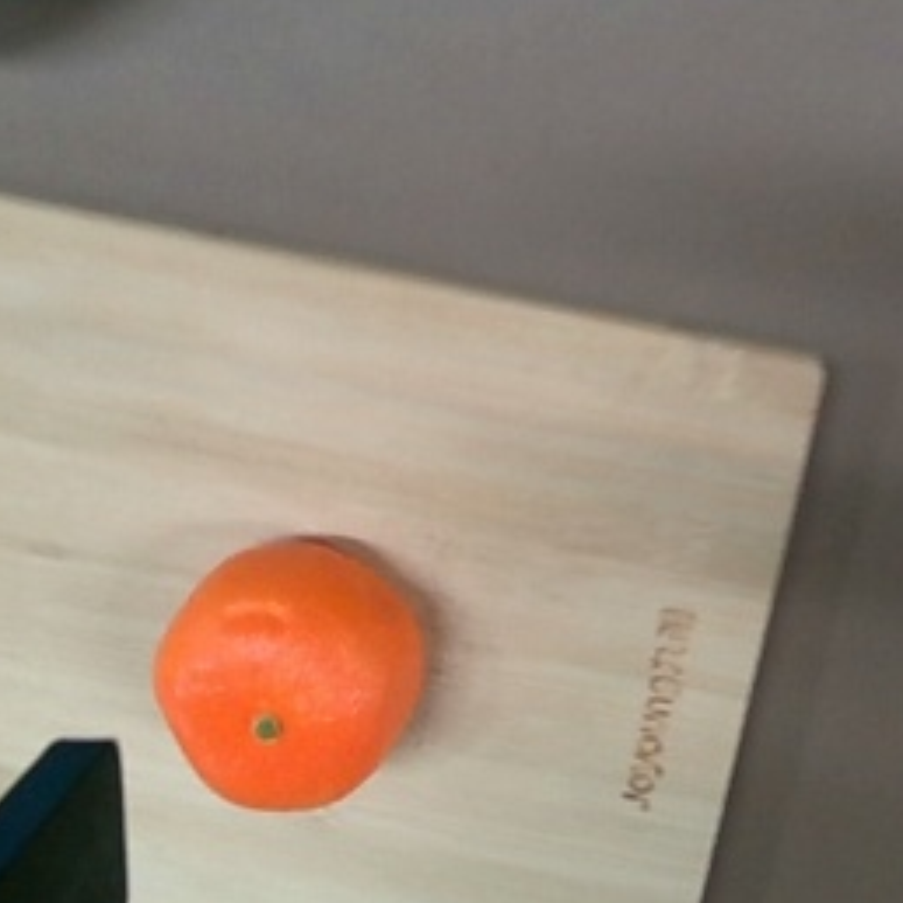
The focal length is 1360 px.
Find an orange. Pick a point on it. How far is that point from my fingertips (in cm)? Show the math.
Where the fingertips would meet: pixel (524, 825), depth ~ 16.4 cm
Orange: pixel (292, 670), depth ~ 36.6 cm
Ahead = object depth - fingertip depth = 36.6 - 16.4 = 20.2 cm
Right of the fingertips ~ -7.5 cm
Down from the fingertips ~ 3.5 cm
Straight-line distance = sqrt(ahead**2 + right**2 + down**2) = sqrt(20.2**2 + (-7.5)**2 + 3.5**2) = 21.8 cm
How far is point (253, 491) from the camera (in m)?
0.413
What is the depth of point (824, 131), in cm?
39.6
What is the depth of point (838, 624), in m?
0.427
